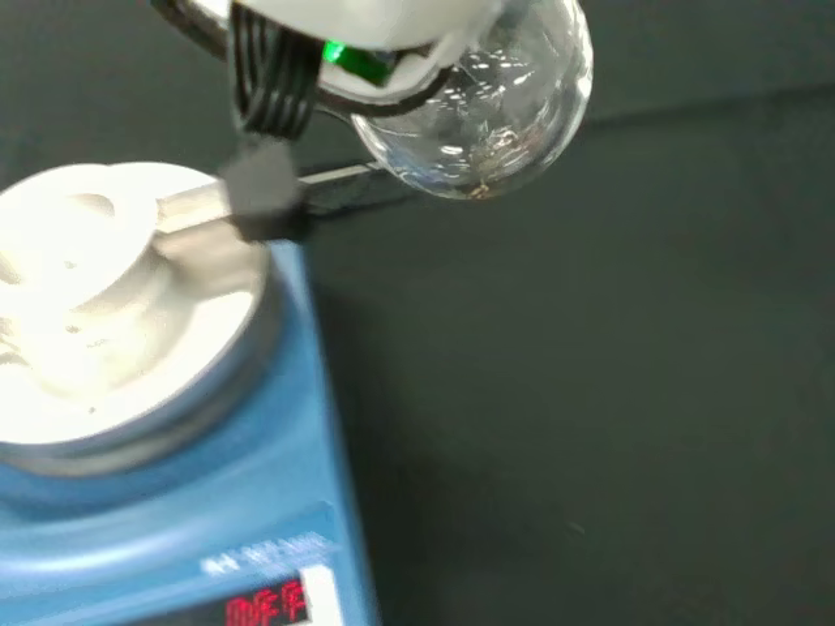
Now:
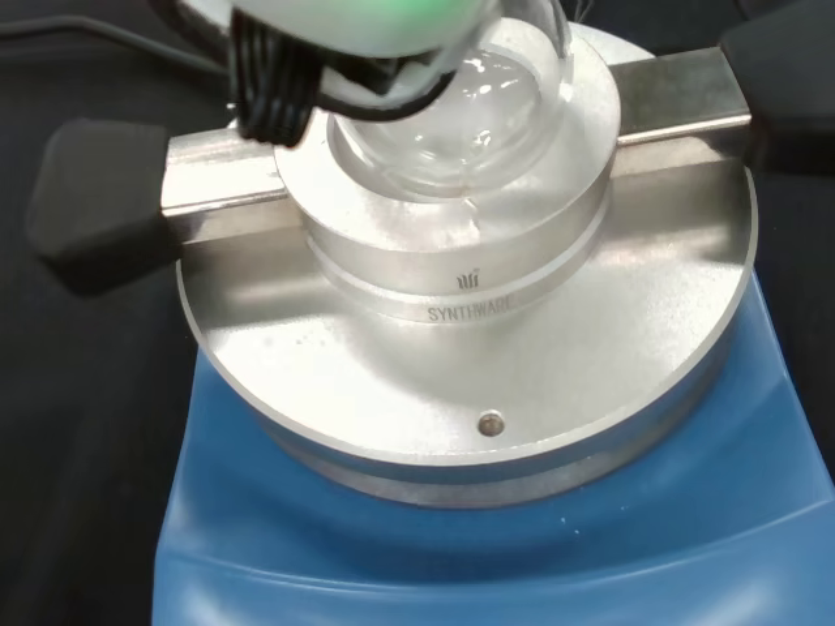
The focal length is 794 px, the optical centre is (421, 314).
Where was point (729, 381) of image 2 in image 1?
[276, 369]
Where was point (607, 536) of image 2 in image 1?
[187, 470]
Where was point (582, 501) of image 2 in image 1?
[177, 454]
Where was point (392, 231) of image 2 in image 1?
[16, 306]
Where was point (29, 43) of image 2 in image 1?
out of view
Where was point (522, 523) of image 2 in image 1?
[138, 473]
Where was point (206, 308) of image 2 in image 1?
out of view
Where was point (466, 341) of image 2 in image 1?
[82, 366]
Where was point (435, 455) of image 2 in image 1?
[55, 433]
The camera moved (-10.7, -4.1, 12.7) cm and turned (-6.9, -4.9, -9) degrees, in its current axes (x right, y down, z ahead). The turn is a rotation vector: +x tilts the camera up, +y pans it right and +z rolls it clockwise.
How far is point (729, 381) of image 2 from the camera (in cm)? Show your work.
Match in image 1: (276, 369)
Lens distortion: small
Corrected for the turn = (276, 369) rotated by (6.9, 4.9, 9) degrees = (346, 256)
Shift in x = 346 - 729 = -383 px
Pixels from centre = 346 - 421 = -75 px
Depth = (focal length * move right - pixels from centre * move ahead) / shift = (794 * (-10.7) - (-75) * 12.7) / (-383) = (-8495.8 - (-952.5)) / (-383) = -7543.3 / (-383) = 19.7 cm
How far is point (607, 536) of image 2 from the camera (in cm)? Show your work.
Match in image 1: (187, 470)
Lens distortion: small
Corrected for the turn = (187, 470) rotated by (6.9, 4.9, 9) degrees = (248, 339)
Shift in x = 248 - 607 = -359 px
Pixels from centre = 248 - 421 = -173 px
Depth = (focal length * move right - pixels from centre * move ahead) / shift = (794 * (-10.7) - (-173) * 12.7) / (-359) = (-8495.8 - (-2197.1)) / (-359) = -6298.7 / (-359) = 17.5 cm
